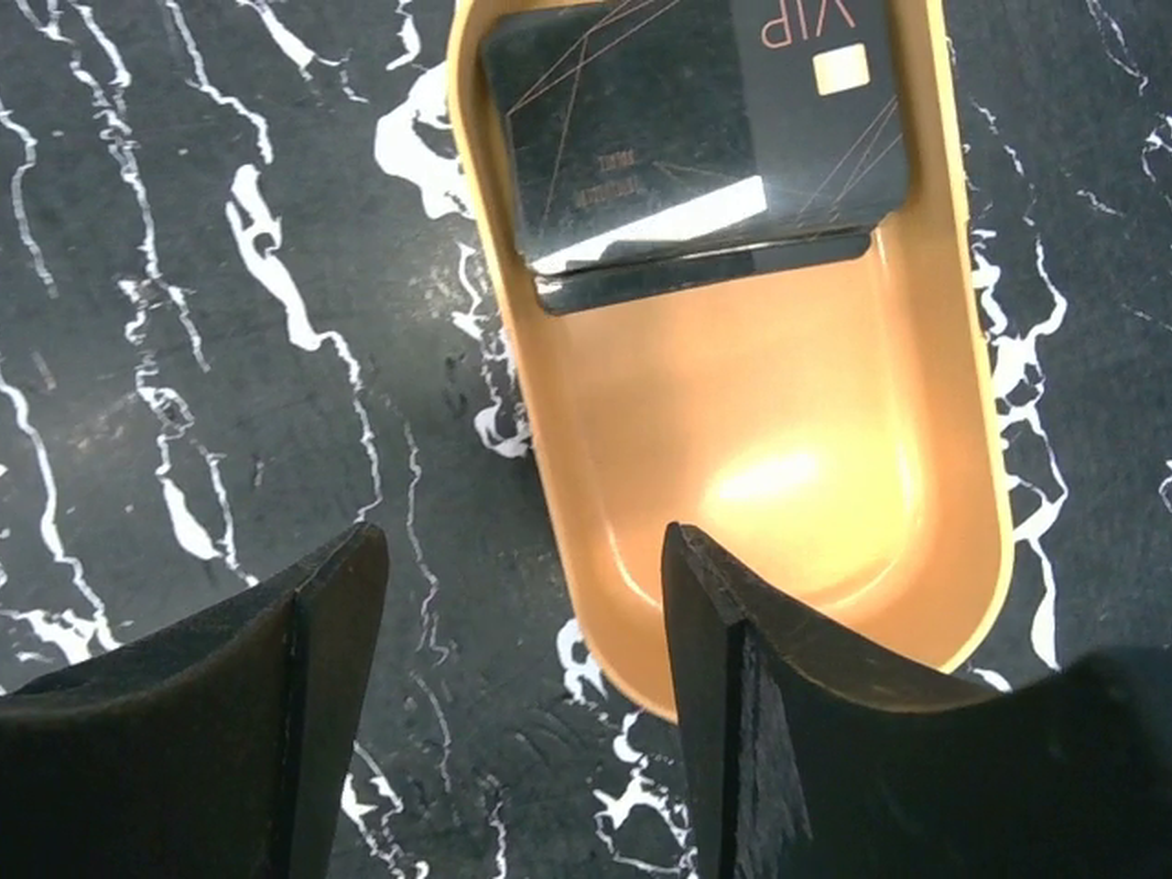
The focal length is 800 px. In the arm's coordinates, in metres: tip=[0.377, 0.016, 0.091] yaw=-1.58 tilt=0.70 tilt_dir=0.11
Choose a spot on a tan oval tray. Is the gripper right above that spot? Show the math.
Tan oval tray: at (760, 407)
Where the gripper would land: (546, 480)
Offset right in the image ≈ 0.056 m
Offset up in the image ≈ 0.017 m
Image right, in the arm's axes = (cos(yaw), sin(yaw)) = (cos(-1.58), sin(-1.58)) = (-0.009, -1.000)
Image up, in the arm's axes = (-sin(yaw), cos(yaw)) = (1.000, -0.009)
Move = offset right * image right + offset up * image up = 0.056 * (-0.009, -1.000) + 0.017 * (1.000, -0.009) = (0.016, -0.056) m
Goal = tip + move = (0.377, 0.016) + (0.016, -0.056) = (0.393, -0.040) m
Length of the move = sqrt(0.016^2 + (-0.056)^2) = 0.058 m
Lined up (within 0.02 m)? 0.058 >= 0.02, so no
